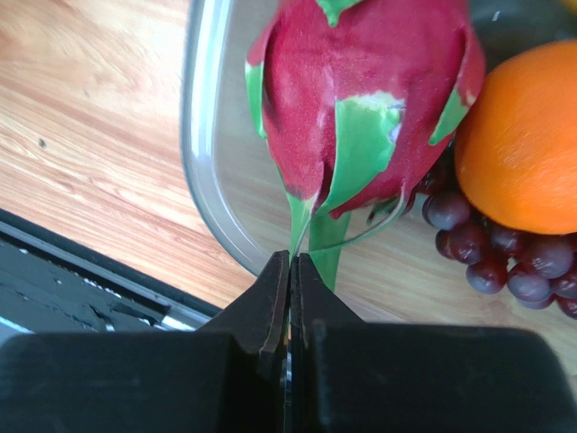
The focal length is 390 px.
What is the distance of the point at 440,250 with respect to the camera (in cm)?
21.9

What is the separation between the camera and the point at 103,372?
0.032 metres

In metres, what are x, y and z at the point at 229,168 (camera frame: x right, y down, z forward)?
(-0.042, -0.034, 0.276)

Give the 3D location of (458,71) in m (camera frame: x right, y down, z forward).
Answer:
(0.049, -0.042, 0.111)

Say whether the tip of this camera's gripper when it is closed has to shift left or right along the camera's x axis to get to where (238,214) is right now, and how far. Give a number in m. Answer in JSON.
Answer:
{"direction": "left", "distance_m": 0.037}

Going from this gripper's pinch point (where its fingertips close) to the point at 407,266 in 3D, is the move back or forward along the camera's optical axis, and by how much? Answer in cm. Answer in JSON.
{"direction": "forward", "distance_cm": 12.5}

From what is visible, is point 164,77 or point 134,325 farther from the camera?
point 134,325

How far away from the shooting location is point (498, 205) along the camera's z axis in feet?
0.499

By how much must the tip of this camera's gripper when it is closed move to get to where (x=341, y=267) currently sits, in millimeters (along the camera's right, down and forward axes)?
(40, 22, 141)

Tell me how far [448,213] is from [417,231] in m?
0.065

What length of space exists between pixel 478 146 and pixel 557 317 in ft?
0.606

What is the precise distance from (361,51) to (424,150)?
0.036 metres

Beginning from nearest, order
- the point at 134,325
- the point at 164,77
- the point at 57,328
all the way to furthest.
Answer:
1. the point at 164,77
2. the point at 134,325
3. the point at 57,328

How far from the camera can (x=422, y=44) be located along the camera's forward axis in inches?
4.15

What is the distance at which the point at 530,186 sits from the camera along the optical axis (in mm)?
139

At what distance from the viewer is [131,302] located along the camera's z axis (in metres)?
0.374

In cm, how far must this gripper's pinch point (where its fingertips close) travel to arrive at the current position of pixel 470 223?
10.6

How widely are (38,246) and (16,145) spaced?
0.347ft

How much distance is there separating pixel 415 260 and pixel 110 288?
0.928 feet

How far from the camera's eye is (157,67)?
255 millimetres

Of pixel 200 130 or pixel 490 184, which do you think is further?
pixel 200 130

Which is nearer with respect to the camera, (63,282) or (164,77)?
(164,77)

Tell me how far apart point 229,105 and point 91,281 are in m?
0.239

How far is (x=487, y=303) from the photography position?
0.271 m

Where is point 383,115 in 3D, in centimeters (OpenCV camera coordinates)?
(2.7, -2.8, 10.8)

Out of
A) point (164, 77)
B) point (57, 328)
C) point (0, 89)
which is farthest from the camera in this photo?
point (57, 328)

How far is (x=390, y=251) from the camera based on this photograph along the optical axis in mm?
272
